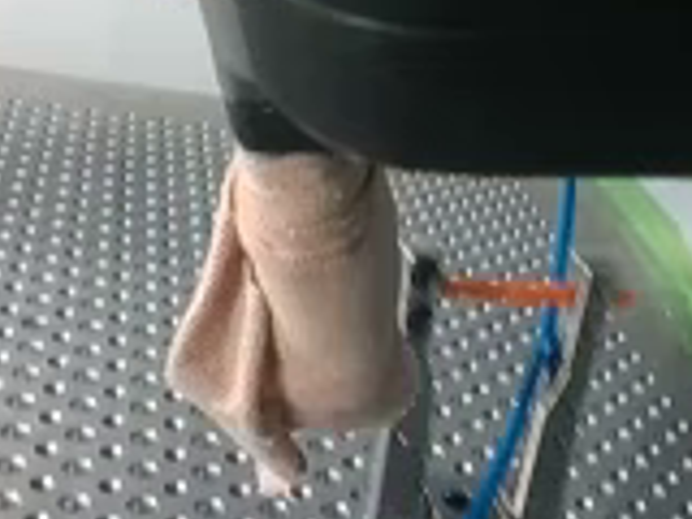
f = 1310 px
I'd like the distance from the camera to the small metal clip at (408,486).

Close to 0.205 m.

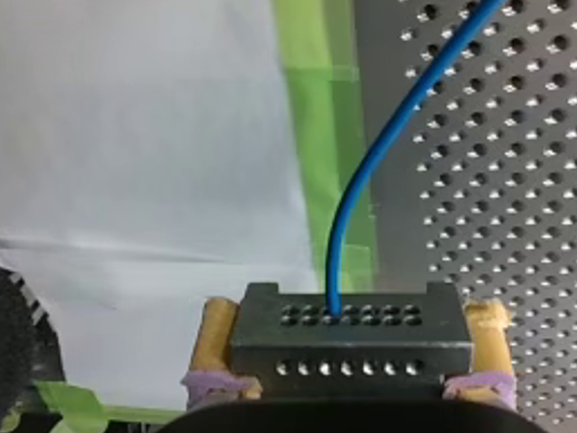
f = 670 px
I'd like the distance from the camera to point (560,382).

Close to 0.471 m.

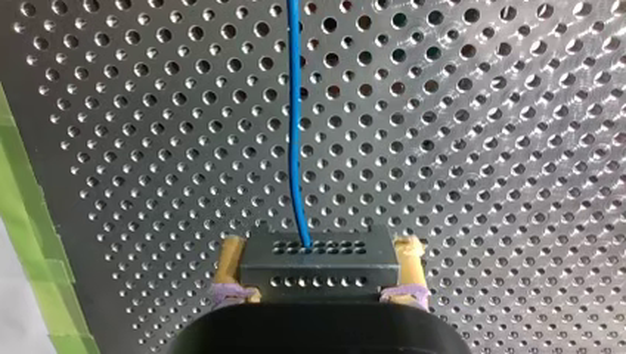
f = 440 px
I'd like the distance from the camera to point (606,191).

Close to 0.306 m.

